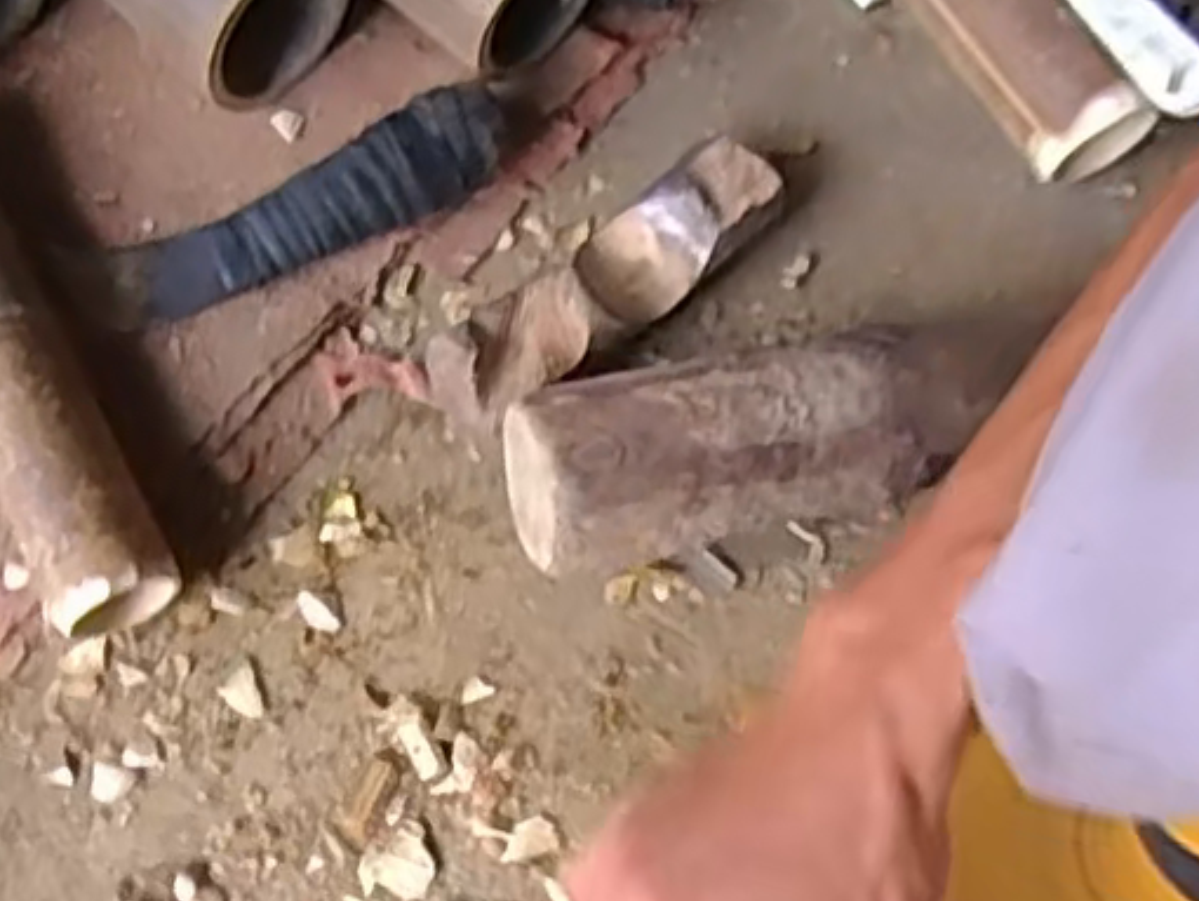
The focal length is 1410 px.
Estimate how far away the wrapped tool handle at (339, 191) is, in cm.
60.0
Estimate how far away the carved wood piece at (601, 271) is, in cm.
59.8
